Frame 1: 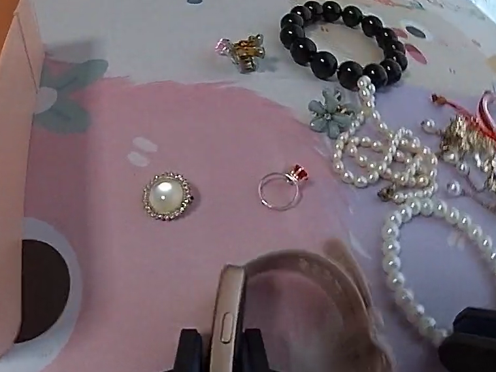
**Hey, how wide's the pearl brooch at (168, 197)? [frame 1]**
Probably around 20 mm.

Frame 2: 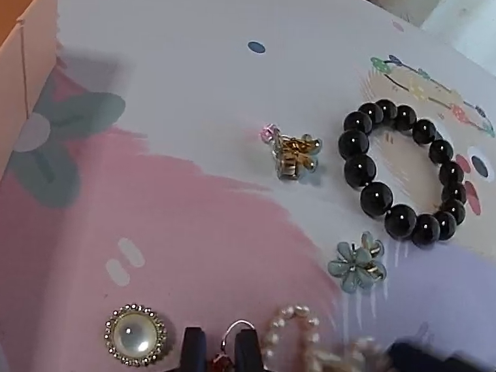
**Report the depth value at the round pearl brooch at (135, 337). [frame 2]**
Roughly 126 mm.

